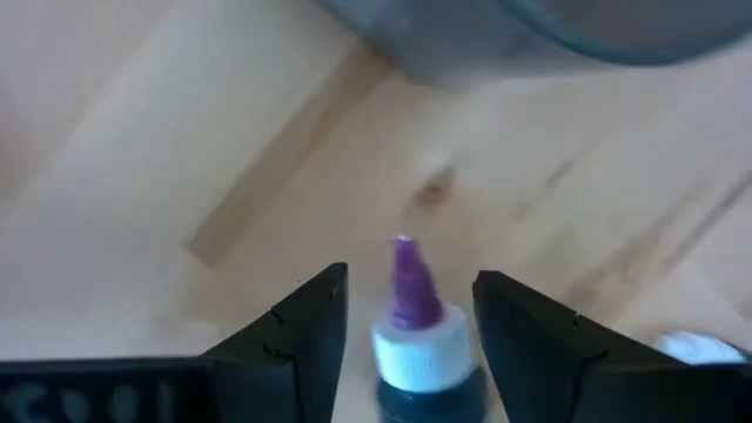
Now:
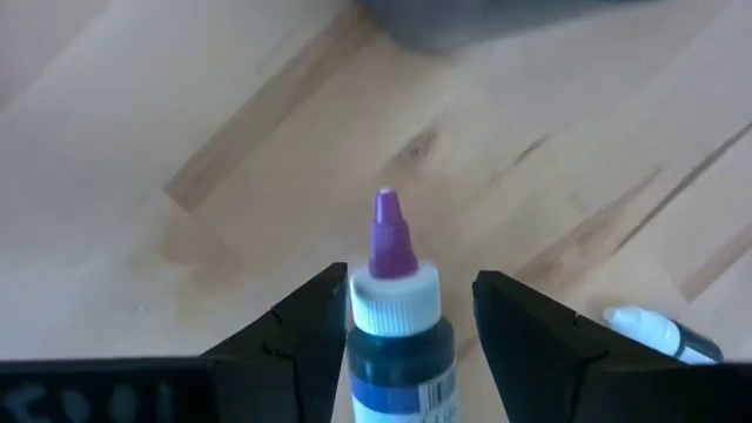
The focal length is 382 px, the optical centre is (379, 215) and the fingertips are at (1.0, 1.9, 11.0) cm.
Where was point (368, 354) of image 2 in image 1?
[398, 409]
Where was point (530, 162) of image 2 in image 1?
[557, 192]
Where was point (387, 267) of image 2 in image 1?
[411, 318]
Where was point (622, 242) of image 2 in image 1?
[667, 265]
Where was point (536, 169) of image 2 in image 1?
[564, 197]
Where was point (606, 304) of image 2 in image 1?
[657, 332]
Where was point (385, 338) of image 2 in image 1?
[415, 393]
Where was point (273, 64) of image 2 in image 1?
[288, 108]
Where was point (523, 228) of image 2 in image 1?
[558, 258]
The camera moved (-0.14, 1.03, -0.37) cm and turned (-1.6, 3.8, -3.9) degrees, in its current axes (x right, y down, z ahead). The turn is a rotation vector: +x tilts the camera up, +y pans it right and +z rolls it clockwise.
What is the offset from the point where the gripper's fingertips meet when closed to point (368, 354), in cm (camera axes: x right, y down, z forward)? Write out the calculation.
Same point in image 1: (398, 409)
Lens distortion: small
Without the rotation = (398, 409) rotated by (1.6, -3.8, 3.9) degrees = (360, 396)
Parallax in y = 396 - 354 = 42 px
Pixels from centre = 396 - 215 = 181 px
Depth = (focal length · move down - pixels from centre · move ahead) / parallax = (382 · 1.03 - 181 · (-0.37)) / 42 = (393.46 - (-66.97)) / 42 = 460.43 / 42 = 11.0 cm
Right of the camera = (x - centre x) · depth / focal length = (368 - 379) · 11.0 / 382 = -0.3 cm
Down from the camera = (y - centre y) · depth / focal length = (354 - 215) · 11.0 / 382 = 4.0 cm
From the fingertips = (right, down, depth) - fingertips = (-0.3, 4.0, 11.0) - (1.0, 1.9, 11.0) = (-1.3, 2.1, 0.0) cm
If I closed now, would that point be between the fingertips? no
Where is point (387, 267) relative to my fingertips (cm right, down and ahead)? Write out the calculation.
Same point in image 1: (411, 318)
Lens distortion: small
Without the rotation = (411, 318) rotated by (1.6, -3.8, 3.9) degrees = (379, 307)
Parallax in y = 307 - 267 = 40 px
Pixels from centre = 307 - 215 = 92 px
Depth = (focal length · move down - pixels from centre · move ahead) / parallax = (382 · 1.03 - 92 · (-0.37)) / 40 = (393.46 - (-34.04)) / 40 = 427.5 / 40 = 10.7 cm
Right of the camera = (x - centre x) · depth / focal length = (387 - 379) · 10.7 / 382 = 0.2 cm
Down from the camera = (y - centre y) · depth / focal length = (267 - 215) · 10.7 / 382 = 1.5 cm
From the fingertips = (right, down, depth) - fingertips = (0.2, 1.5, 10.7) - (1.0, 1.9, 11.0) = (-0.8, -0.4, -0.3) cm
If I closed now, would that point be between the fingertips? yes
